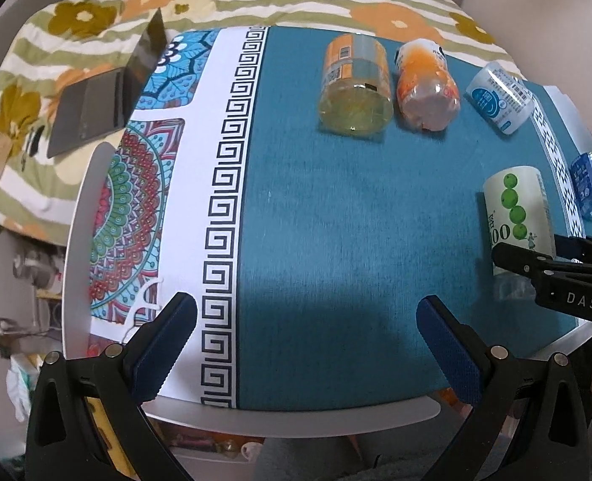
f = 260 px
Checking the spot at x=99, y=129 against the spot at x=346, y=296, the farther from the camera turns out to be the spot at x=99, y=129.
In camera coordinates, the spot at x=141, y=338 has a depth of three inches.
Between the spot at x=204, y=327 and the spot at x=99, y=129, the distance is twenty-one inches.
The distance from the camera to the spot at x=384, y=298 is seven inches.
